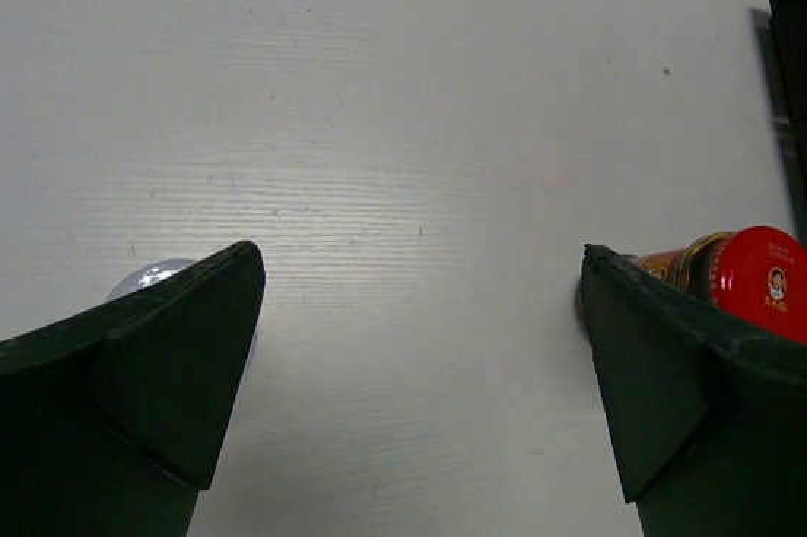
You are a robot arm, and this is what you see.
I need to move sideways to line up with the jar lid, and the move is 16 centimetres to the right.
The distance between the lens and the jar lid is 27 centimetres.
